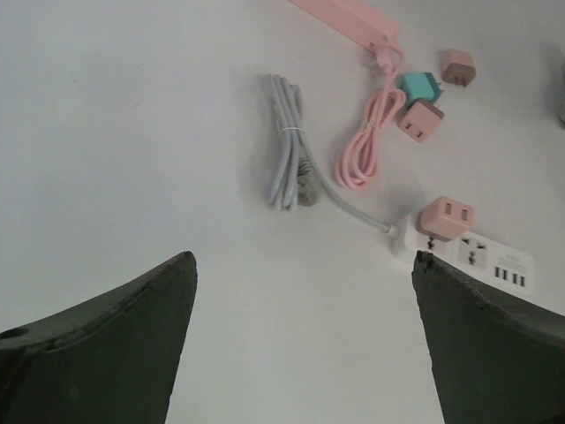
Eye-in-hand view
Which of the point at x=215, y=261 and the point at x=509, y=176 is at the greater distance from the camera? The point at x=509, y=176
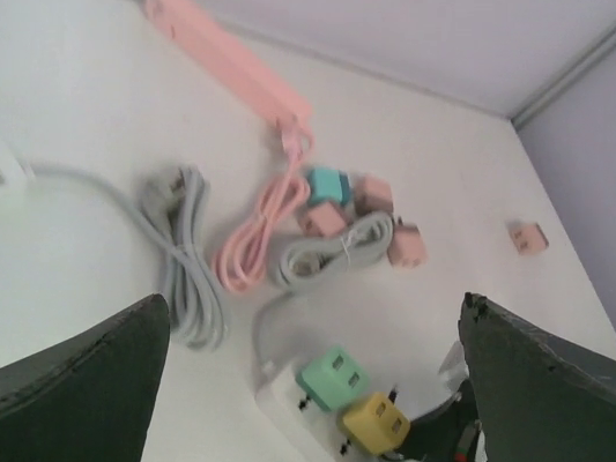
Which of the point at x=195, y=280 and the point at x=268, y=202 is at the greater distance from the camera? The point at x=268, y=202
